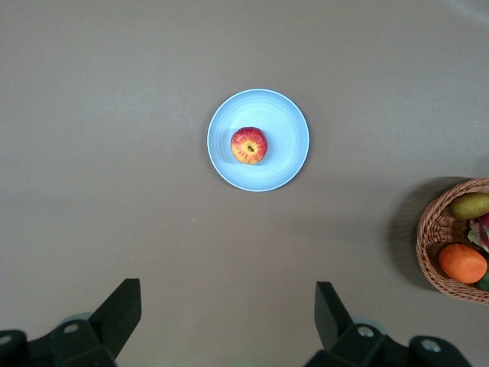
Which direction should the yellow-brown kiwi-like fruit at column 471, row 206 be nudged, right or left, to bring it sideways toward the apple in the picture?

left

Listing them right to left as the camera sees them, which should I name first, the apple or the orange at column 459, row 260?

the orange

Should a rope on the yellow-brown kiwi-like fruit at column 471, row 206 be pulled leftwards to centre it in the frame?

yes

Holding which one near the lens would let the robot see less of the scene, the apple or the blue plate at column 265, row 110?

the blue plate

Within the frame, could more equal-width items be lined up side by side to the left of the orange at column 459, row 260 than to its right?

yes

